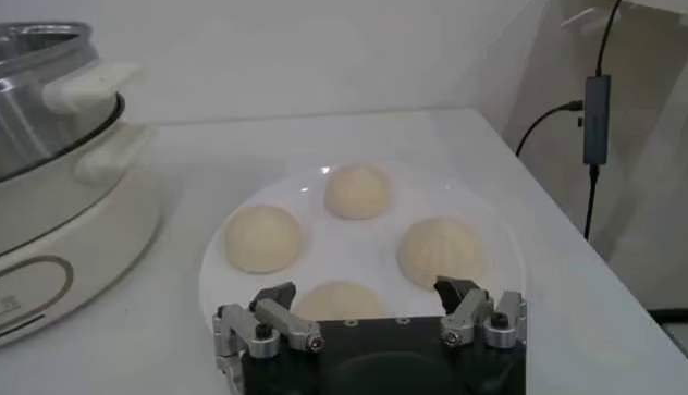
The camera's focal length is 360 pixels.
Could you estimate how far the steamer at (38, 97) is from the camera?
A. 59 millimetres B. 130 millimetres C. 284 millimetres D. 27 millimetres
C.
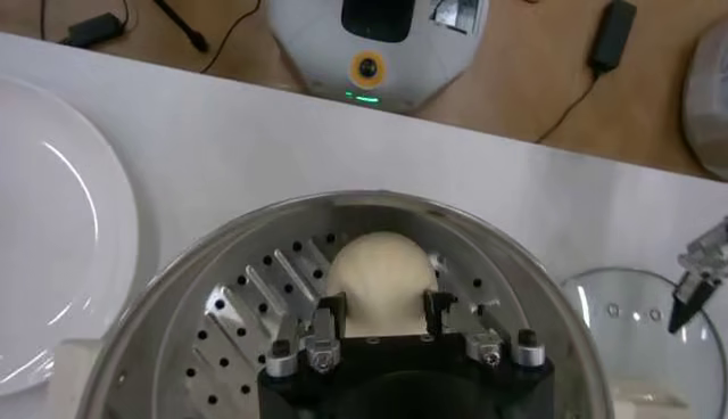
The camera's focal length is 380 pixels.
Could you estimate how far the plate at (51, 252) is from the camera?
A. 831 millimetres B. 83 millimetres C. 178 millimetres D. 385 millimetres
D.
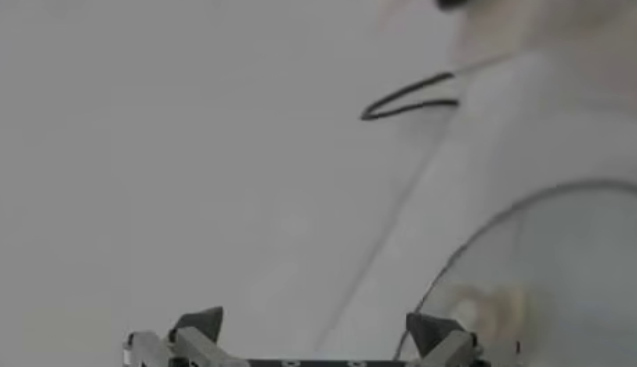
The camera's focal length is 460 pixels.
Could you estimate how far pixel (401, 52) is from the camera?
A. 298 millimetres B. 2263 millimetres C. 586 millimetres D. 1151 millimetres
C.
